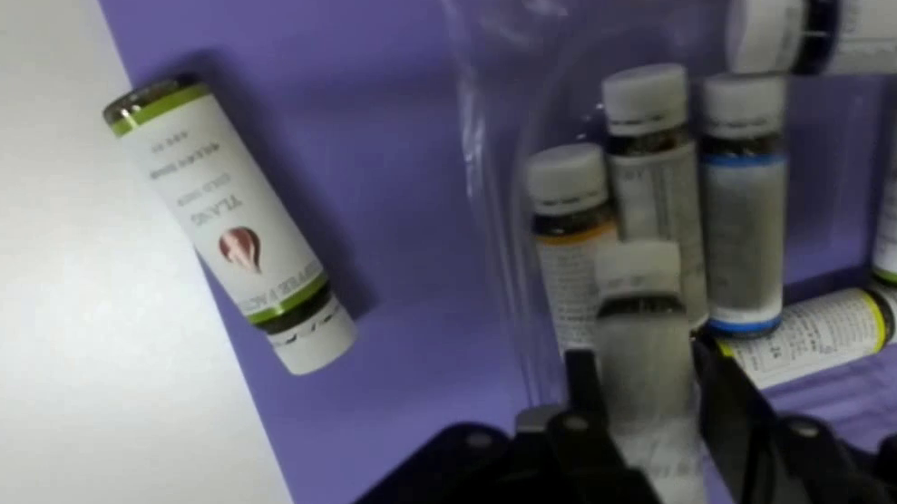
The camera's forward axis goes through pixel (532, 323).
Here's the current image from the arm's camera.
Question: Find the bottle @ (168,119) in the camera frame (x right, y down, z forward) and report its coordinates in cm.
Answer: [-8.4, -4.7, 15.4]

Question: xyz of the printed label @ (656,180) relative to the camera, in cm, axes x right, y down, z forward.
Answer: [3.2, -3.7, 17.2]

